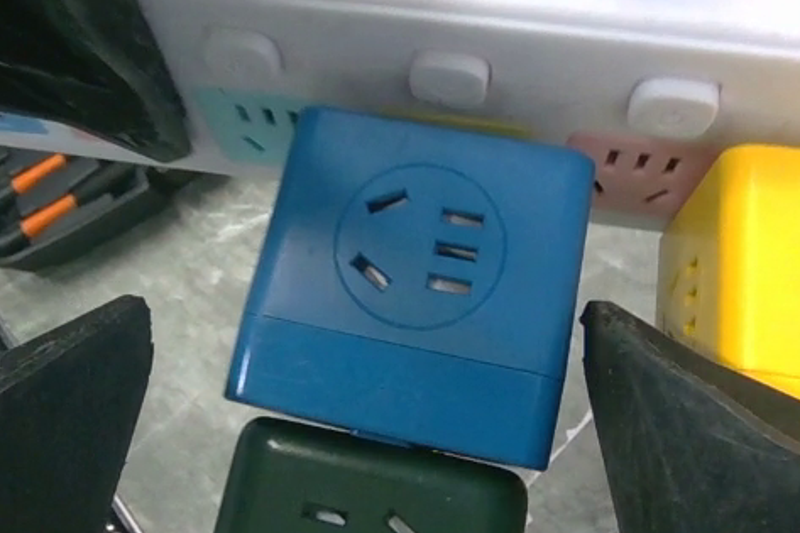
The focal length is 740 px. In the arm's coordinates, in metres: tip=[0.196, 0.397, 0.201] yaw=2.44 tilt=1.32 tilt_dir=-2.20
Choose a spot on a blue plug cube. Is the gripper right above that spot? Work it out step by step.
Blue plug cube: at (406, 327)
Where the gripper would land: (363, 315)
Gap right in the picture: about 0.014 m
Gap up in the picture: about -0.008 m
Picture right, in the arm's axes = (cos(yaw), sin(yaw)) = (cos(2.44), sin(2.44)) = (-0.764, 0.645)
Picture up, in the arm's axes = (-sin(yaw), cos(yaw)) = (-0.645, -0.764)
Move = gap right * picture right + gap up * picture up = 0.014 * (-0.764, 0.645) + (-0.008) * (-0.645, -0.764) = (-0.006, 0.015) m
Target = tip + move = (0.196, 0.397) + (-0.006, 0.015) = (0.190, 0.412) m
Length of the move = sqrt((-0.006)^2 + 0.015^2) = 0.016 m
Lined up (within 0.02 m)? 0.016 < 0.02, so yes
